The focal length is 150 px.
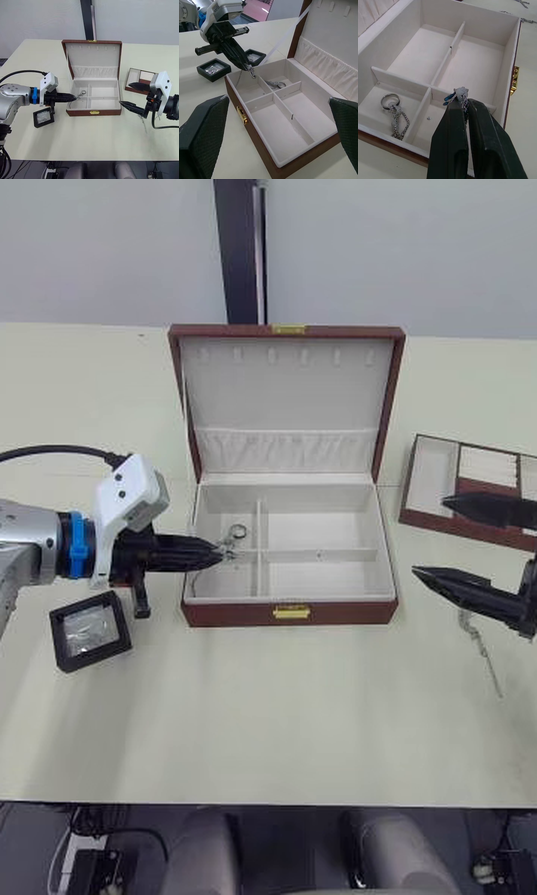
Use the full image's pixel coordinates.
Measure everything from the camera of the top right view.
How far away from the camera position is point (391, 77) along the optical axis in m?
0.177

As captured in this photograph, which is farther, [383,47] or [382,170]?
[383,47]

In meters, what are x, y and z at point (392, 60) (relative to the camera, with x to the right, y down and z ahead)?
(-0.079, -0.041, 0.211)

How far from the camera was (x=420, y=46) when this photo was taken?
237 mm

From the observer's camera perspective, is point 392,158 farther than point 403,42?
No

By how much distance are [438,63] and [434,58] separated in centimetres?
1.3

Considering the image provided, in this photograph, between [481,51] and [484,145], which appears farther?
[481,51]

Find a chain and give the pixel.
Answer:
(461, 96)

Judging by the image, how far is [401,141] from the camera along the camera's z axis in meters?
0.111

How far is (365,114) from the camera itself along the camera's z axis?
0.165 m

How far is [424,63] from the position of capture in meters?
0.218

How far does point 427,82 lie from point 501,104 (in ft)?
0.327

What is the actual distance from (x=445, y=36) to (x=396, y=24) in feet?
0.280

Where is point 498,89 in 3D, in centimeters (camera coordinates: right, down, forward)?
(6.3, 0.0, 17.9)

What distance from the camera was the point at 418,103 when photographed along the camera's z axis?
178 millimetres

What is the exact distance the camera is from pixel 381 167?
0.483 feet

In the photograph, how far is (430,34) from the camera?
253 millimetres

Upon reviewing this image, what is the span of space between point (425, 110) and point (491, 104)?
0.278ft
